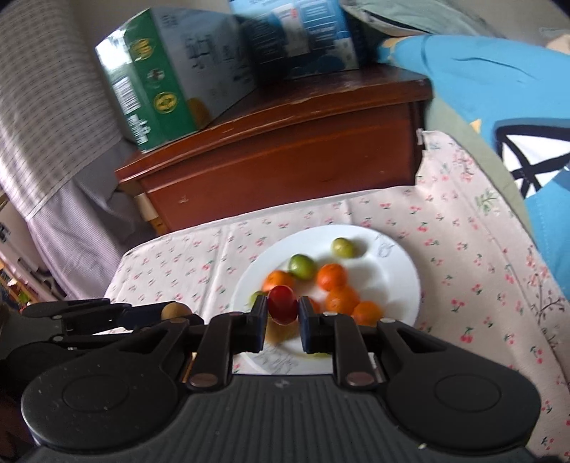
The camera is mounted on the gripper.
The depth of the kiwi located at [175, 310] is 0.186 m.
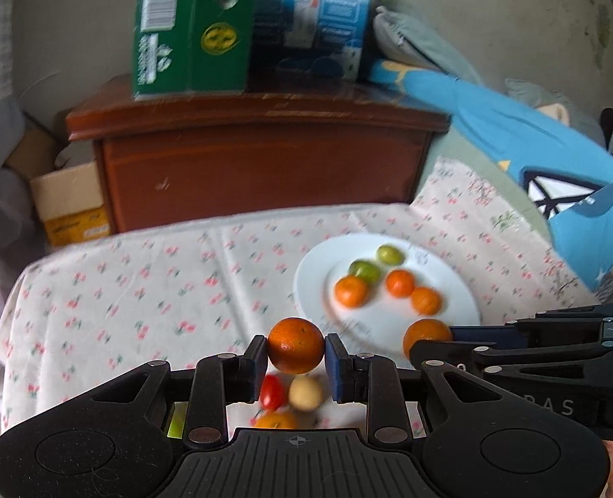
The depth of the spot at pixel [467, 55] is 0.781 m.
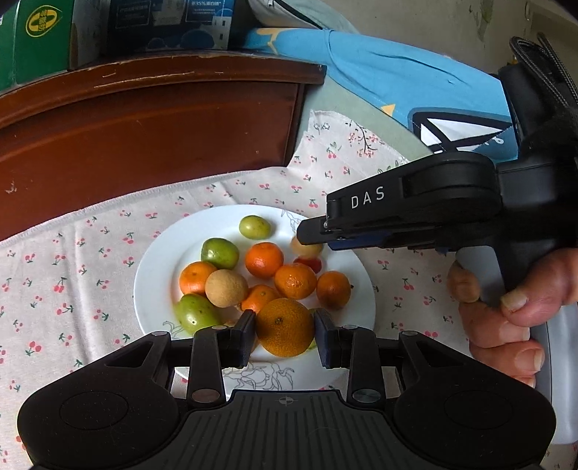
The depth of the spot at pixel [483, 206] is 0.083 m.
